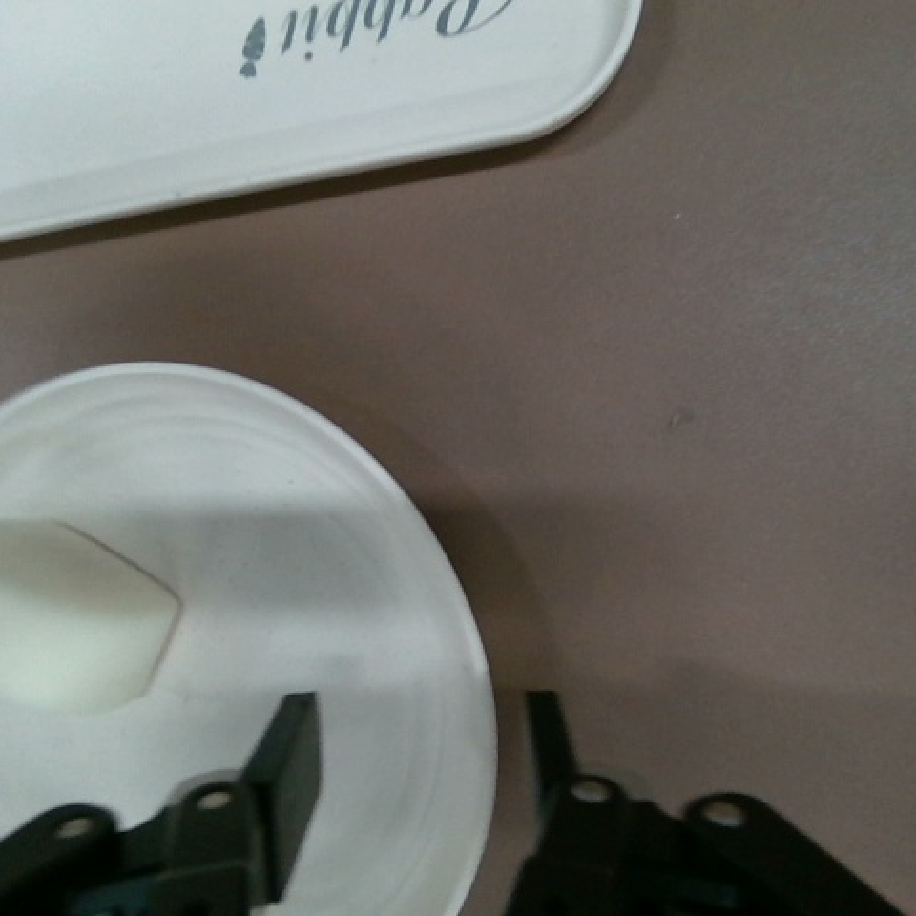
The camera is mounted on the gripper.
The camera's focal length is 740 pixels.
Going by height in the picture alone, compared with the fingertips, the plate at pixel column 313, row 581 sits higher.
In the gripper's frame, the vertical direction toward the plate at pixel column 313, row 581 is up.
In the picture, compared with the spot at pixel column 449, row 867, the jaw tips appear higher.
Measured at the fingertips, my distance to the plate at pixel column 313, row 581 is 0.06 m.
